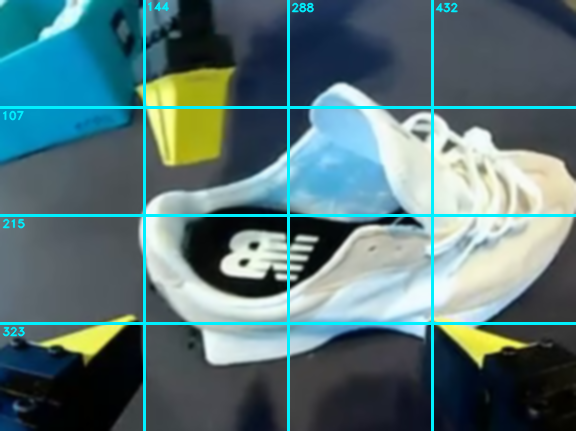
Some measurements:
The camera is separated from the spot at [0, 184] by 0.422 meters.
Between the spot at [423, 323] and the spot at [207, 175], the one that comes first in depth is the spot at [423, 323].
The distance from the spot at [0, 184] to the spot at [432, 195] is 0.510 meters.
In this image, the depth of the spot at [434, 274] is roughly 0.204 meters.
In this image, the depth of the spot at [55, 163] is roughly 0.419 meters.
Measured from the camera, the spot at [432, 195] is 0.161 meters away.
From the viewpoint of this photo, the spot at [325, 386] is 0.241 meters away.
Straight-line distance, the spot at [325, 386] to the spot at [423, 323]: 0.074 meters.
